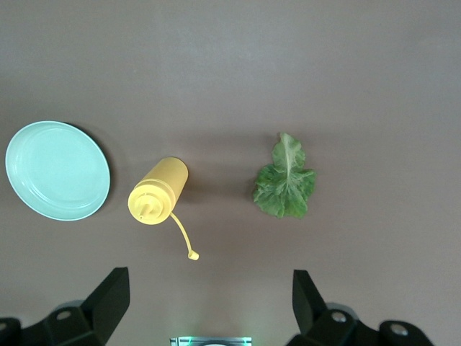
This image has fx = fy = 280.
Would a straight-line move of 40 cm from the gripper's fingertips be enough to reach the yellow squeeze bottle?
Yes
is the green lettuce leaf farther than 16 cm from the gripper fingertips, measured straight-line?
Yes
